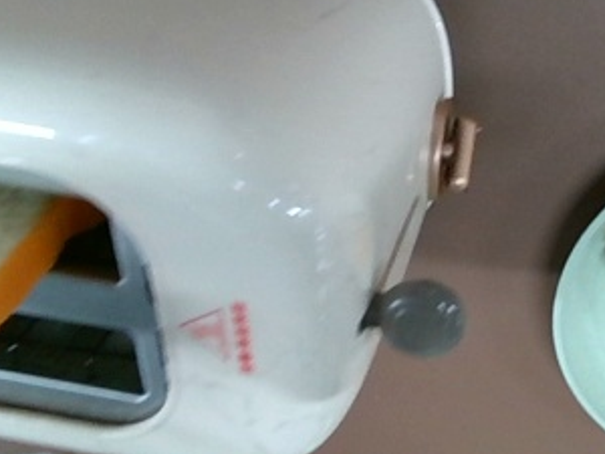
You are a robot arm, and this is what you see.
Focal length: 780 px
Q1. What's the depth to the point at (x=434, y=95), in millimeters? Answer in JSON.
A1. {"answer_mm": 277}

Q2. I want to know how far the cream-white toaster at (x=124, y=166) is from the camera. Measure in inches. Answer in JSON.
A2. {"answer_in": 7.3}

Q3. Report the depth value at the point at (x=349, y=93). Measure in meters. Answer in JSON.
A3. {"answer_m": 0.212}

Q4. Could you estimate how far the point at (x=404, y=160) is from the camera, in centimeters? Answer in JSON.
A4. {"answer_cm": 23.5}

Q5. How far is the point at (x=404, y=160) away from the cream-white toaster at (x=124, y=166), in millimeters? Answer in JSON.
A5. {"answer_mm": 87}

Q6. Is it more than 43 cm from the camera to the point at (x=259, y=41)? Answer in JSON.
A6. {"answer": false}

